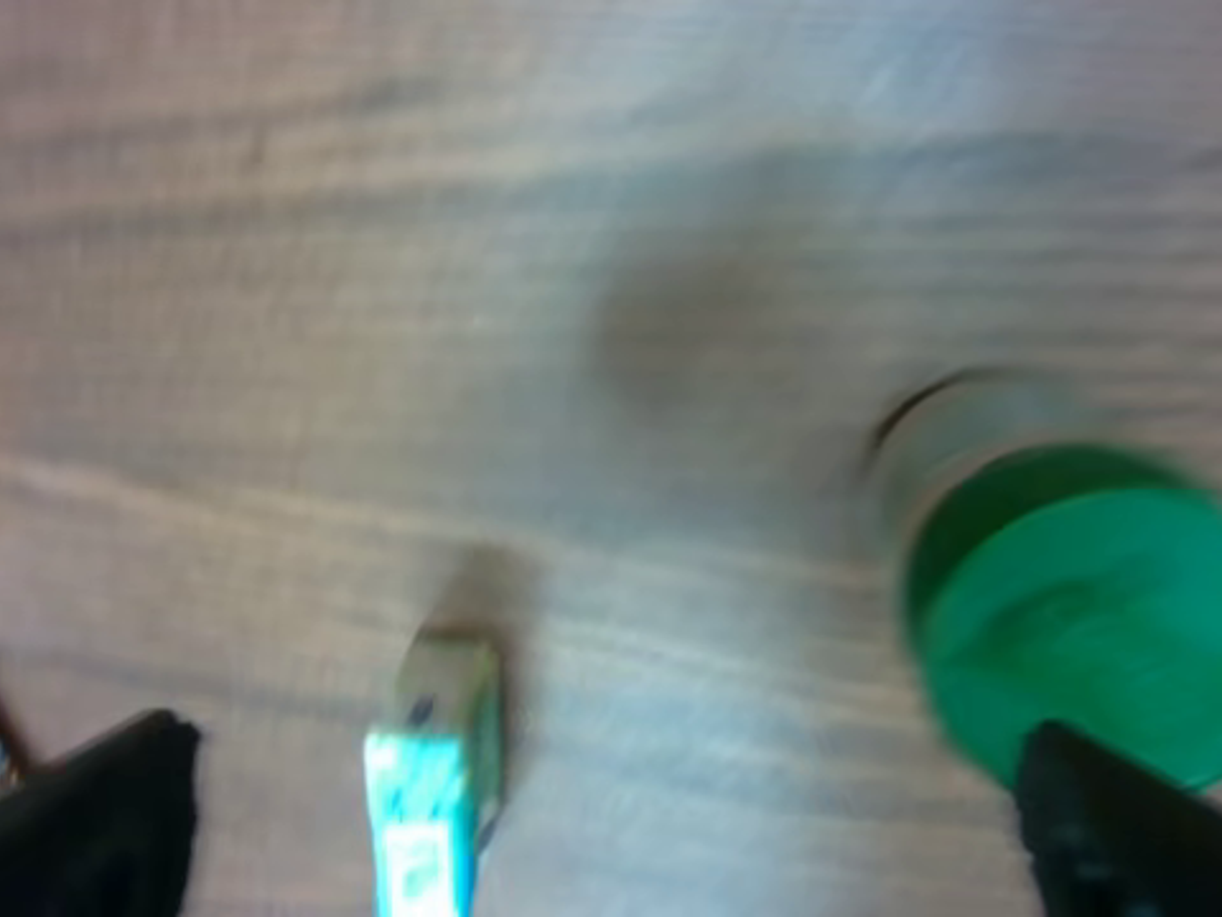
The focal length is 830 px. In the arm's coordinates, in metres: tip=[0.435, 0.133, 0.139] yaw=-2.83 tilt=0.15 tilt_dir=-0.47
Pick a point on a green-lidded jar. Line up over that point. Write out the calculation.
Green-lidded jar: at (1108, 615)
Spot straight below the gripper: (687, 420)
Error right in the picture ≈ 0.078 m
Error up in the picture ≈ -0.007 m
Picture right, in the arm's axes = (cos(yaw), sin(yaw)) = (cos(-2.83), sin(-2.83)) = (-0.952, -0.307)
Picture up, in the arm's axes = (-sin(yaw), cos(yaw)) = (0.307, -0.952)
Move = error right * picture right + error up * picture up = 0.078 * (-0.952, -0.307) + (-0.007) * (0.307, -0.952) = (-0.076, -0.017) m
New position = tip + move = (0.435, 0.133) + (-0.076, -0.017) = (0.359, 0.116) m
Distance to move = sqrt((-0.076)^2 + (-0.017)^2) = 0.078 m
Lined up before moving (within 0.02 m)? 0.078 >= 0.02, so no
